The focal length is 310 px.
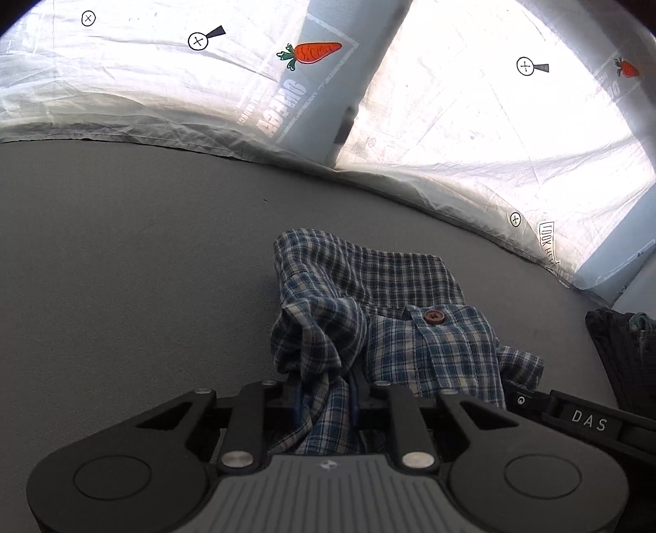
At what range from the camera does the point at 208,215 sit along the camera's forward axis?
0.924 feet

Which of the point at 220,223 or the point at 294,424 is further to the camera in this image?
the point at 220,223

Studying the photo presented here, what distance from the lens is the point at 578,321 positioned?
46.6 centimetres

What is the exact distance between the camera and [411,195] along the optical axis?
1.384 ft

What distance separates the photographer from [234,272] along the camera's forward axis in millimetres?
252

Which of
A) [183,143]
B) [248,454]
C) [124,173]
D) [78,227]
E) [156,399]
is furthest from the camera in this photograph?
[183,143]

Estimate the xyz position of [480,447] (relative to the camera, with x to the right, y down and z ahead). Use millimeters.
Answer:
(37, 35, 60)

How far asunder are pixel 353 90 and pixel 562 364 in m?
0.479

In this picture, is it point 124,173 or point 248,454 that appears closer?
point 248,454

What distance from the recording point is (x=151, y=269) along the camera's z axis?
0.732 feet

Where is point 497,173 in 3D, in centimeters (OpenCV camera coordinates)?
(26.4, -19.4, 39.2)

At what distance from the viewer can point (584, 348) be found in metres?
0.417

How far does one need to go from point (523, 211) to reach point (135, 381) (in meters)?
0.611

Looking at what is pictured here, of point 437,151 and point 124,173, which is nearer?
point 124,173

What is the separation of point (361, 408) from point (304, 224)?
0.837 feet

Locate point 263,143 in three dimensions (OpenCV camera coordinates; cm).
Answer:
(-8.3, -20.3, 36.0)

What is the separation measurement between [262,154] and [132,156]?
0.569ft

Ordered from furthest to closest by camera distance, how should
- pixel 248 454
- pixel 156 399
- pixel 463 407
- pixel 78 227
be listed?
pixel 78 227, pixel 156 399, pixel 463 407, pixel 248 454

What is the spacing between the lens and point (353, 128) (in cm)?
34.5

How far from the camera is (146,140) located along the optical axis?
1.046 ft

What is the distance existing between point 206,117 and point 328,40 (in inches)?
7.63

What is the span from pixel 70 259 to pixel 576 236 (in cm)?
80.9

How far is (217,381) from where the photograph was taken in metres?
0.193
